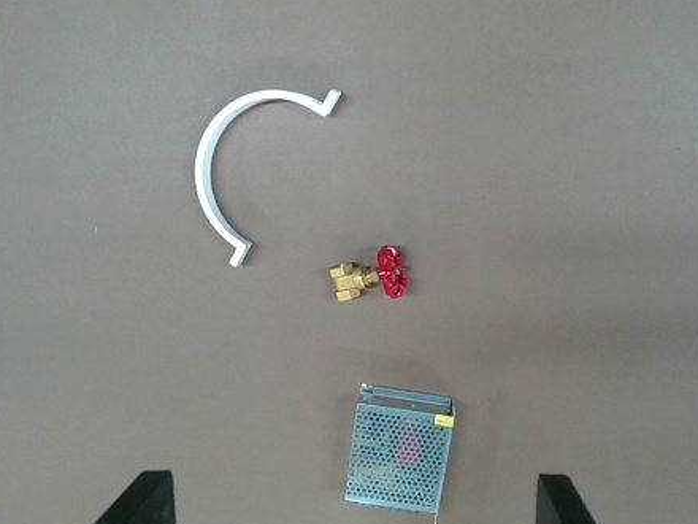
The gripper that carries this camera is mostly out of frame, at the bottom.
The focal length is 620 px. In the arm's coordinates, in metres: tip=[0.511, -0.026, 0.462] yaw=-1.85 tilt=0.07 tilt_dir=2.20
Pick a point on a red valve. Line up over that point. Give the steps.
Red valve: at (394, 269)
Where the gripper would land: (403, 271)
Error right in the image ≈ -0.008 m
Error up in the image ≈ 0.004 m
Image right, in the arm's axes = (cos(yaw), sin(yaw)) = (cos(-1.85), sin(-1.85)) = (-0.276, -0.961)
Image up, in the arm's axes = (-sin(yaw), cos(yaw)) = (0.961, -0.276)
Move = error right * image right + error up * image up = -0.008 * (-0.276, -0.961) + 0.004 * (0.961, -0.276) = (0.006, 0.007) m
Goal = tip + move = (0.511, -0.026) + (0.006, 0.007) = (0.517, -0.019) m
Distance to move = sqrt(0.006^2 + 0.007^2) = 0.009 m
Lined up before moving (within 0.02 m)? 0.009 < 0.02, so yes
